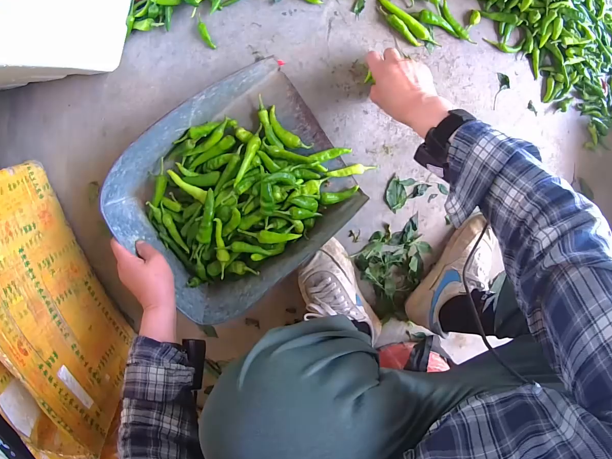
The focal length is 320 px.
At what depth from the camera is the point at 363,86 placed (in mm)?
444

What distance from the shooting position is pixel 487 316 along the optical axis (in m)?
0.415

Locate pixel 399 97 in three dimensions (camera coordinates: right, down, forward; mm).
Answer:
(112, -166, 355)

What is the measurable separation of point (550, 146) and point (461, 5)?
1.103 feet

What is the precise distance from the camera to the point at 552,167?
1.649 feet

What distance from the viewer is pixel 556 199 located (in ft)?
0.687

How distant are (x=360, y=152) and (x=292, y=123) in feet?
0.379

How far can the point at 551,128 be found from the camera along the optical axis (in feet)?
1.538

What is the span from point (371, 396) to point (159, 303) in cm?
28.8

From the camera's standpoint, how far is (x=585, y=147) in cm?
48.1

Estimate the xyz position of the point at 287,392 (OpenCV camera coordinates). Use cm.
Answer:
(-1.3, 8.8, 15.5)

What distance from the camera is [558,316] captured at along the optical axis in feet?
0.570

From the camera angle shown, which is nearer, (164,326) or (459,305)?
(164,326)

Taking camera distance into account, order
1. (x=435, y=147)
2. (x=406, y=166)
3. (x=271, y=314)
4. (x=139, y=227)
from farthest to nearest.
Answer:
(x=271, y=314) > (x=406, y=166) > (x=139, y=227) > (x=435, y=147)

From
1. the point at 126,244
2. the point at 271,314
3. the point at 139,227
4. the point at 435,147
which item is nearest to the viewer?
the point at 435,147

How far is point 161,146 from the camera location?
16.58 inches

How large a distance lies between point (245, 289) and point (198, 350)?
125mm

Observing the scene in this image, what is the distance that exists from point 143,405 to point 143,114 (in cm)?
41.9

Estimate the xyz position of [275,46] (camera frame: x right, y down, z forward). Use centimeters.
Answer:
(-5.6, -27.5, 41.7)

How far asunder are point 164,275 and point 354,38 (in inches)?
16.98

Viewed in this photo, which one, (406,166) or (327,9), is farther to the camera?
(406,166)

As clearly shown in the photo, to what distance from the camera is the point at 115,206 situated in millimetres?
401

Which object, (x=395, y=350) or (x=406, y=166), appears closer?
(x=406, y=166)
